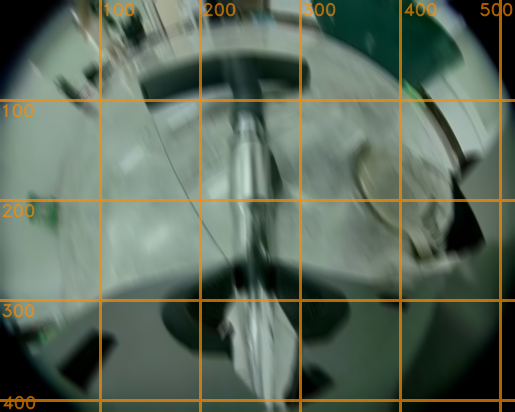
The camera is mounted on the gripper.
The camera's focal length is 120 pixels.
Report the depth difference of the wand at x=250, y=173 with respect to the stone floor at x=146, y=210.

-0.022 m

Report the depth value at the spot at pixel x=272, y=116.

0.151 m

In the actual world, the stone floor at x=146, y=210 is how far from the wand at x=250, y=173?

0.147 m

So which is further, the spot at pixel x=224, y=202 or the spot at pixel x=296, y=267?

The spot at pixel x=224, y=202

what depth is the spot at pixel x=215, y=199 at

0.131 m

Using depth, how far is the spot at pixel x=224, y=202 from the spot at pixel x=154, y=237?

0.103 m

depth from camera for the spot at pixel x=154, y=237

0.123 m

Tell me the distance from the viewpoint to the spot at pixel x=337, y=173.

0.134 m

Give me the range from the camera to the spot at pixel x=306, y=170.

0.135 m

